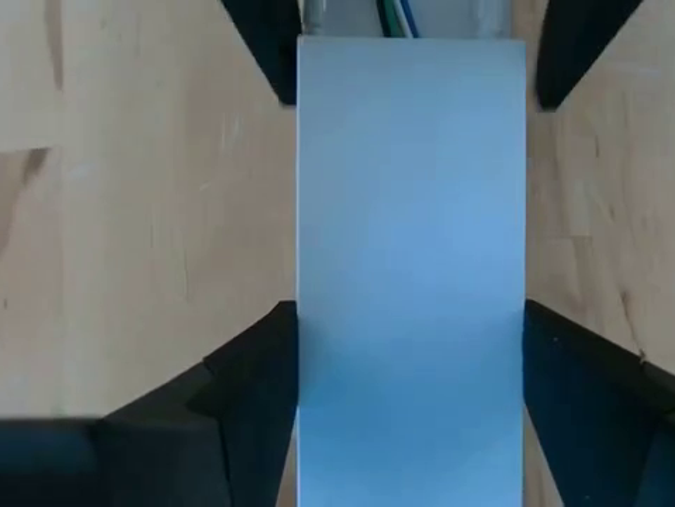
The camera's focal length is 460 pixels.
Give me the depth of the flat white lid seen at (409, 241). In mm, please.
93 mm.

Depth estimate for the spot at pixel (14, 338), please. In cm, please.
14.9 cm.

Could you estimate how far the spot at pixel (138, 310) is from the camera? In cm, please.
14.6 cm.

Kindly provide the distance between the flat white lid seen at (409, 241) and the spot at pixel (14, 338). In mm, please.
133 mm.

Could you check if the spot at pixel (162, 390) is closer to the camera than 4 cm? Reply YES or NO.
NO.

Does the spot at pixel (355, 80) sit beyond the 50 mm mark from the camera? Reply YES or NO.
YES.

